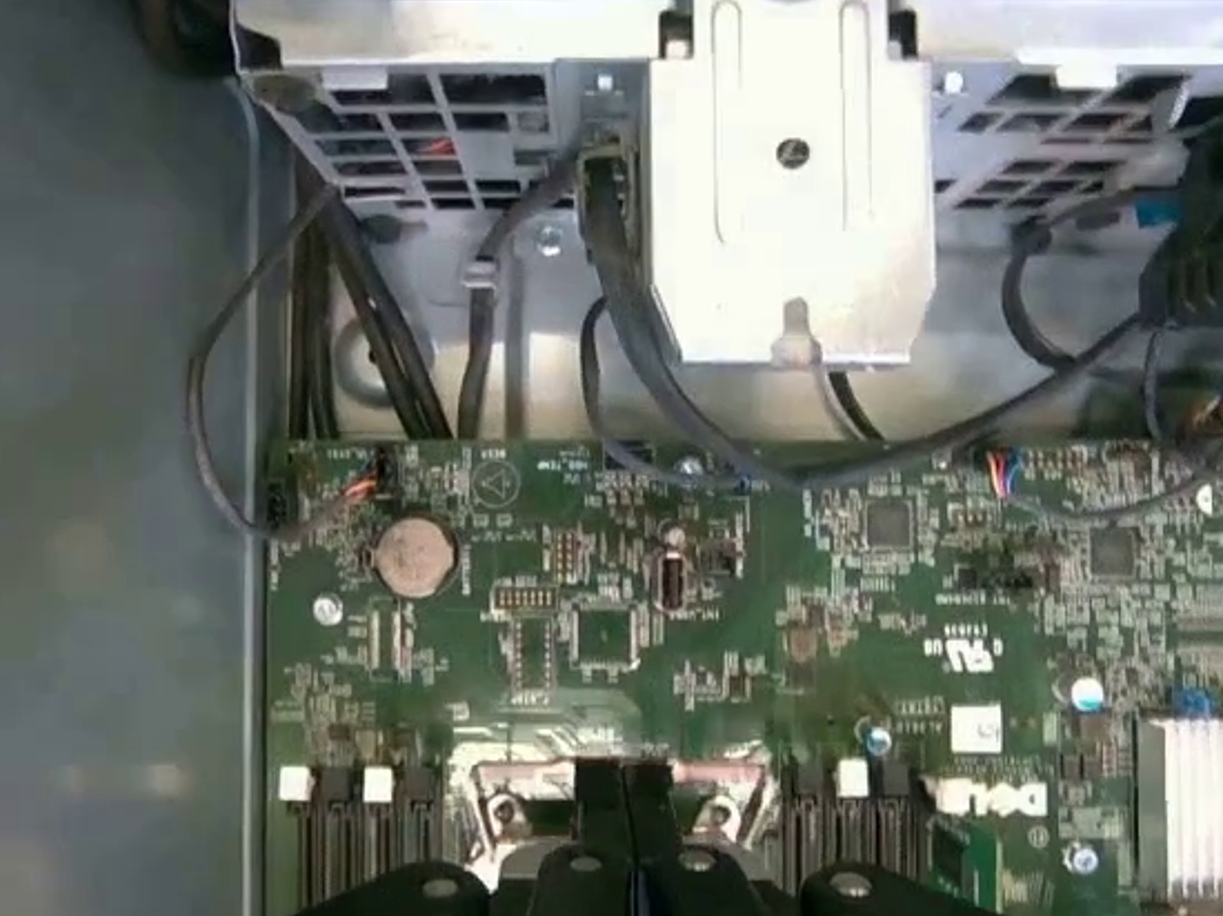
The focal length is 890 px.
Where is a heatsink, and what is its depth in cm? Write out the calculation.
Location: (1208, 772)
Opposite edges: (1208, 721), (1208, 899)
Span in the image = 899 - 721 = 178 px
Actual span ≈ 4.5 cm
Distance from the camera = focal length × actual span / span in the image = 890 × 4.5 / 178 = 22.5 cm
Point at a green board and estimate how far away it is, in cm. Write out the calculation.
Location: (592, 610)
Opposite edges: (268, 670), (1149, 725)
Span in the image = √((1149 - 268)² + (725 - 670)²) = 883 px
Actual span ≈ 22.8 cm
Distance from the camera = focal length × actual span / span in the image = 890 × 22.8 / 883 = 23.0 cm
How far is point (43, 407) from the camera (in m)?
0.134
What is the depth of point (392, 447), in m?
0.232
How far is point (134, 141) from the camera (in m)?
0.164
